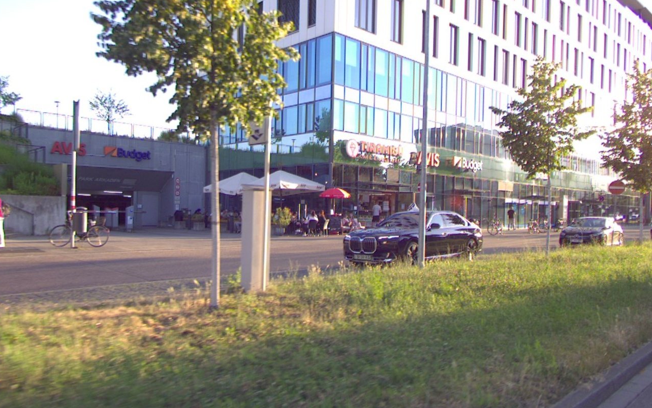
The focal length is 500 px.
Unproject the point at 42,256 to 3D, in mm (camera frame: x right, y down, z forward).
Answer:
(-7648, 1344, 12774)

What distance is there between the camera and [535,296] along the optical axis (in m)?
8.32

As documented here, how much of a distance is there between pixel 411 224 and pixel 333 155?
563 inches

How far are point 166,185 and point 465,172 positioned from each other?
21.6 metres

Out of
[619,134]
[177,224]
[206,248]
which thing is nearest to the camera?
[206,248]

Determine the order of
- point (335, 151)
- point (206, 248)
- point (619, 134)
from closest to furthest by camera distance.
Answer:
point (206, 248) < point (619, 134) < point (335, 151)

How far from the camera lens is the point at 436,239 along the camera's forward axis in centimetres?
1428

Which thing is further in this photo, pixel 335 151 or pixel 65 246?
pixel 335 151

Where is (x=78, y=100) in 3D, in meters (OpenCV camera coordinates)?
(-7.49, -3.02, 14.57)

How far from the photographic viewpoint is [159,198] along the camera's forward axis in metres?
35.6

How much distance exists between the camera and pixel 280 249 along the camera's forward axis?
17.5 m

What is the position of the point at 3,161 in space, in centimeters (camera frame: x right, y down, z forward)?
(-1521, -198, 2219)

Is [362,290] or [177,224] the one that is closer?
[362,290]

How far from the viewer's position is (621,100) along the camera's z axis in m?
23.4

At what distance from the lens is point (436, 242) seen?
46.3 ft

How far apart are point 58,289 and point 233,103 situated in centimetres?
503

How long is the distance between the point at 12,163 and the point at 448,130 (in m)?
27.3

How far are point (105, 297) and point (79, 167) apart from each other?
25389 mm

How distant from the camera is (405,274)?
29.4ft

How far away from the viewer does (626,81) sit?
22.5 m

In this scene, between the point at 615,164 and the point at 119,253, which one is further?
the point at 615,164

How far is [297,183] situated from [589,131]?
49.0 feet

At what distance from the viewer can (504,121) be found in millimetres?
15144
